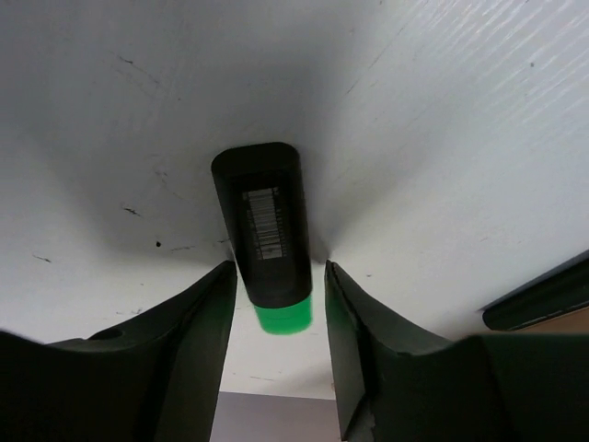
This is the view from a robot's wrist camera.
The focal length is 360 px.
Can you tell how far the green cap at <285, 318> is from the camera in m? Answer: Around 0.147 metres.
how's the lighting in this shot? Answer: fairly dim, with soft shadows
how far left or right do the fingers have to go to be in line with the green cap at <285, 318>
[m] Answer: Right by 0.003 metres.
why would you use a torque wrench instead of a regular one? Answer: It lets you tighten a bolt to a set torque so you don't over- or under-tighten it.
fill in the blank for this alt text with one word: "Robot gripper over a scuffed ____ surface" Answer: White
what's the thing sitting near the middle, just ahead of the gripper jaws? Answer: black tube with a green end, marker-like
